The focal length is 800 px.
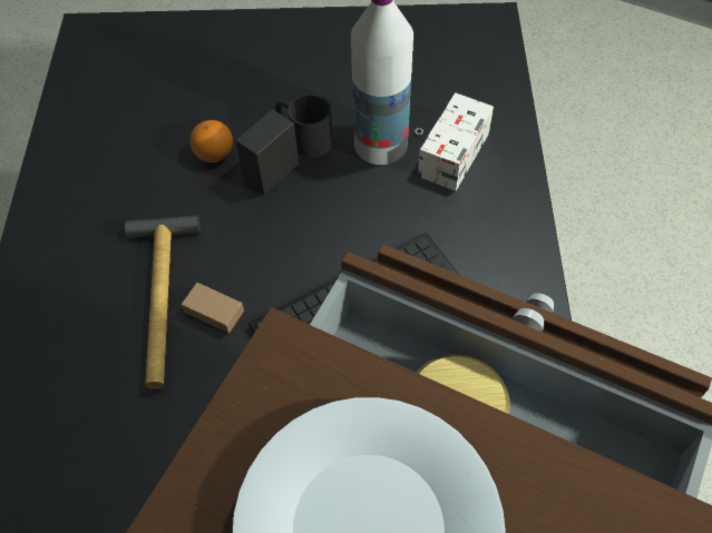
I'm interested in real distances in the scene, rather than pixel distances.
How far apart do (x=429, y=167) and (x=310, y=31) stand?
0.41 meters

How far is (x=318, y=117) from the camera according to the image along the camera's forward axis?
1322 millimetres

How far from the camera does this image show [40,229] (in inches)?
49.01

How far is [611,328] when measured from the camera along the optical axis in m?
1.92

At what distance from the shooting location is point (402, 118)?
1229 millimetres

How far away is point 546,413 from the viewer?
68.7 centimetres

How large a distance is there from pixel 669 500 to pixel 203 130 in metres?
0.92

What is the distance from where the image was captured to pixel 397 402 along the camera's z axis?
59.1 cm

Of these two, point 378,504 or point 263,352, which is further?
point 263,352

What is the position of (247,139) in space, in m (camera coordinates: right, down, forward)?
(-0.163, -0.191, 1.205)

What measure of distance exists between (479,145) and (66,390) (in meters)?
0.73

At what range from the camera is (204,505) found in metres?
0.57

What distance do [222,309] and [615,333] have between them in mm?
1125

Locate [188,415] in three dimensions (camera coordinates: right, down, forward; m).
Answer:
(-0.224, 0.200, 1.076)

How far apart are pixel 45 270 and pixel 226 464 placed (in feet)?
2.42

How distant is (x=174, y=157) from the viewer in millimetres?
1318

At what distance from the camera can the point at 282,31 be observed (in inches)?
58.03

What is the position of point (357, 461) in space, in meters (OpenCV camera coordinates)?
(0.001, 0.140, 0.579)

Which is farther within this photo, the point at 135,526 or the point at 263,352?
the point at 263,352

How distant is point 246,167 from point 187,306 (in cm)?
24.7
